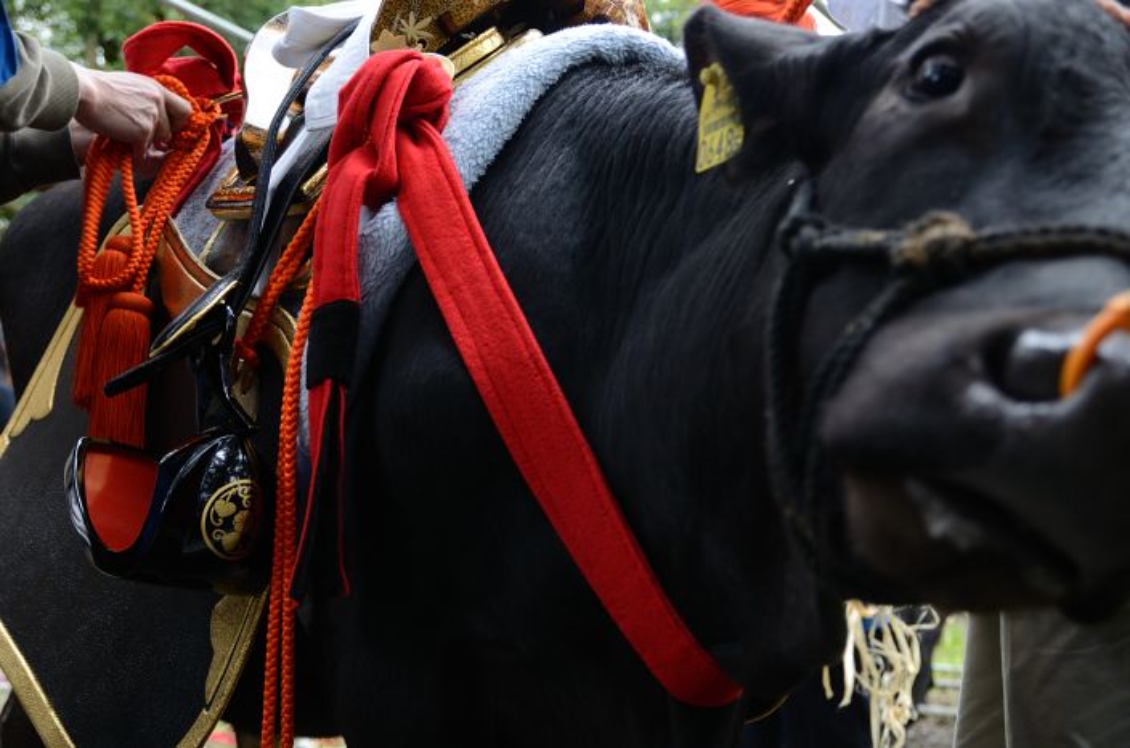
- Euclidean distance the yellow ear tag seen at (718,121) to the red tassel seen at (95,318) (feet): 3
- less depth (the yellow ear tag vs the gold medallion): yellow ear tag
